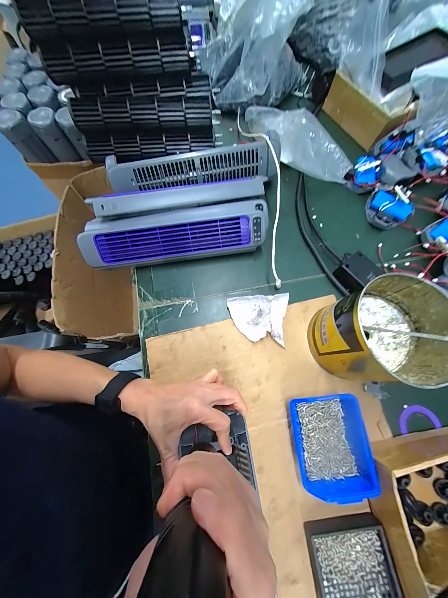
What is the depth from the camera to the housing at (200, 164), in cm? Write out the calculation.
Opposite edges: (107, 177), (272, 159)
Real span across the line of sight ≈ 29.7 cm
Span in pixels = √((272 - 107)² + (177 - 159)²) = 166 px
Focal length ≈ 210 px
Distance from the camera = focal length × real span / span in pixels = 210 × 29.7 / 166 = 37.6 cm
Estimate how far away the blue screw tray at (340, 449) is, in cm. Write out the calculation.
Opposite edges: (322, 395), (345, 505)
Real span across the line of sight ≈ 14.8 cm
Span in pixels = √((345 - 322)² + (505 - 395)²) = 112 px
Distance from the camera = focal length × real span / span in pixels = 210 × 14.8 / 112 = 27.8 cm
